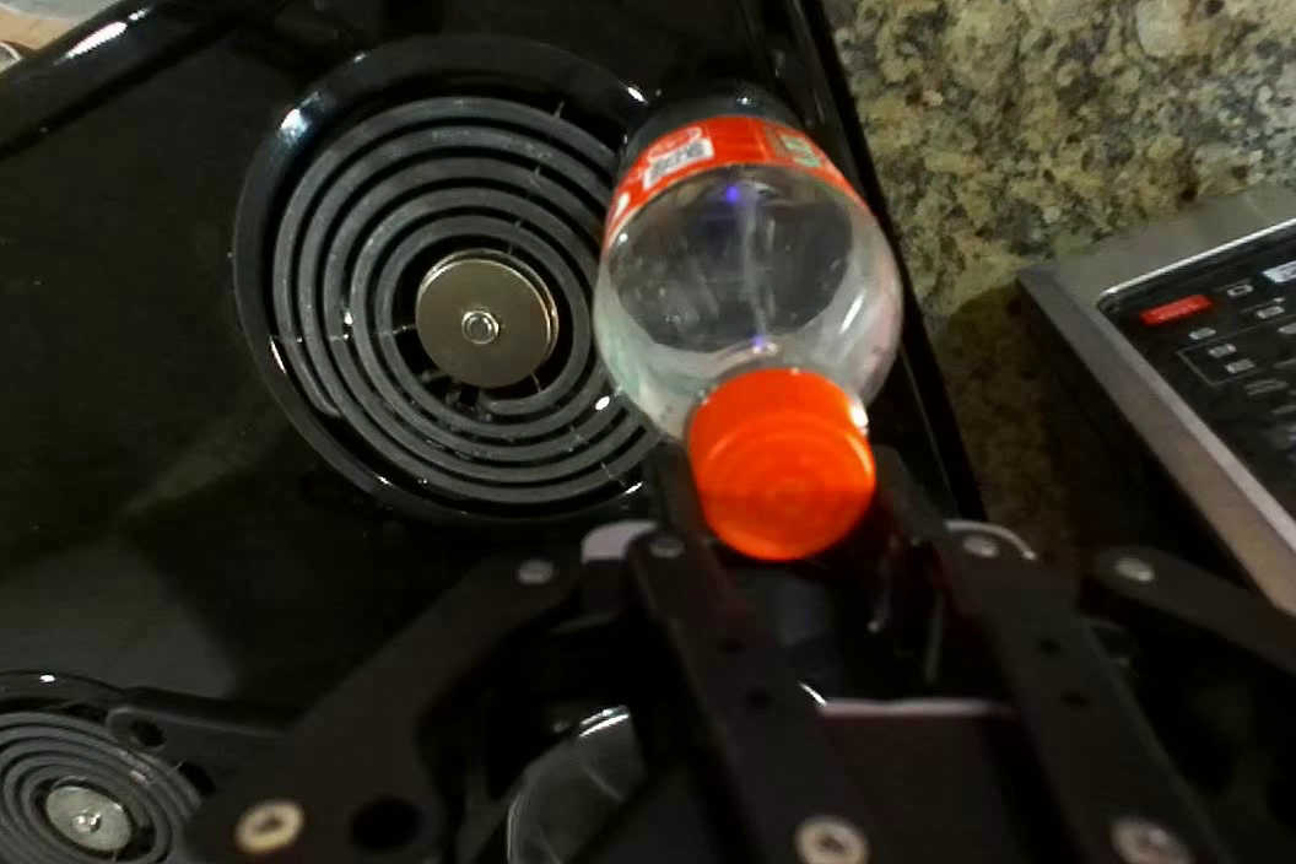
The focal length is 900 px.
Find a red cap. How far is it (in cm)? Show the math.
Pixel: (781, 451)
Edges: (756, 371), (807, 556)
Span in the image = sqrt((807 - 756)**2 + (556 - 371)**2) = 192 px
Actual span ~ 3.4 cm
Distance = focal length * actual span / span in the image = 900 * 3.4 / 192 = 15.9 cm
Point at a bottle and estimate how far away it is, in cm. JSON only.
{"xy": [748, 301], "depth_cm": 17.9}
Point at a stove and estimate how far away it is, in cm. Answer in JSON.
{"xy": [219, 389], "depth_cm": 44.1}
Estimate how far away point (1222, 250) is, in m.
0.329
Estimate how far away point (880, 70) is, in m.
0.384
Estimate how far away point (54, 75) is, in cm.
37.7
